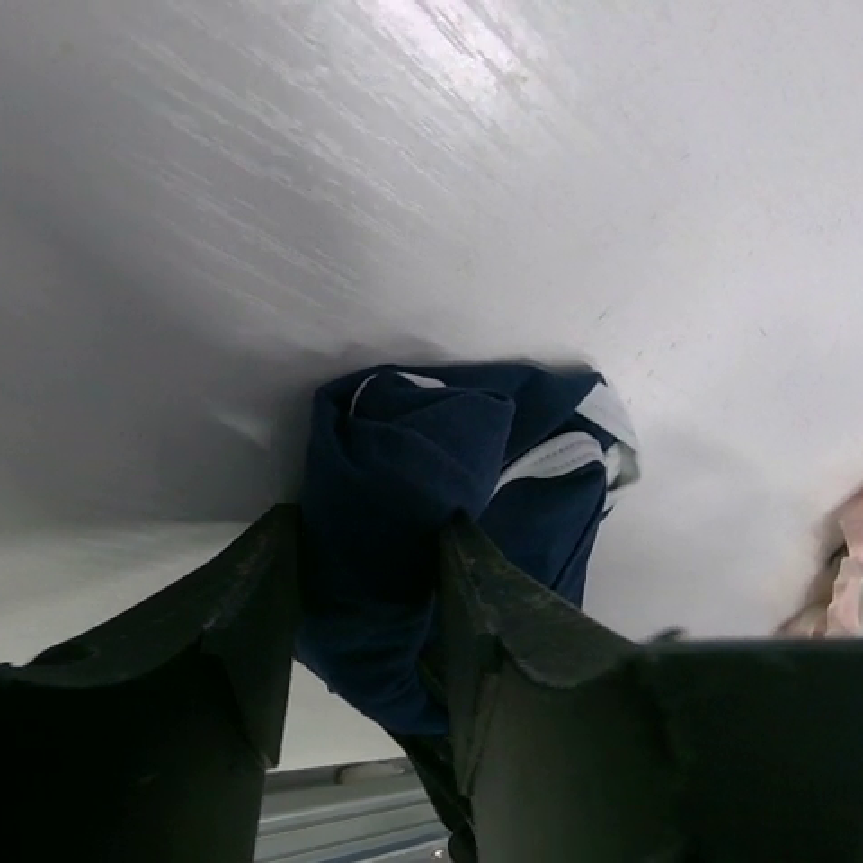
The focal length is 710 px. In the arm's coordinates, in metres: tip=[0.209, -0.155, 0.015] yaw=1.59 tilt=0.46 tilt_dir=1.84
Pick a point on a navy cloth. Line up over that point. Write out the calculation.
Navy cloth: pixel (412, 450)
Spot straight below the gripper: (367, 518)
Offset right in the image ≈ 0.005 m
Offset up in the image ≈ 0.026 m
Image right, in the arm's axes = (cos(yaw), sin(yaw)) = (cos(1.59), sin(1.59)) = (-0.019, 1.000)
Image up, in the arm's axes = (-sin(yaw), cos(yaw)) = (-1.000, -0.019)
Move = offset right × image right + offset up × image up = 0.005 × (-0.019, 1.000) + 0.026 × (-1.000, -0.019) = (-0.026, 0.005) m
Target = tip + move = (0.209, -0.155) + (-0.026, 0.005) = (0.183, -0.150) m
Length of the move = √((-0.026)² + 0.005²) = 0.026 m
Already lined up (within 0.02 m)? 0.026 ≥ 0.02, so no
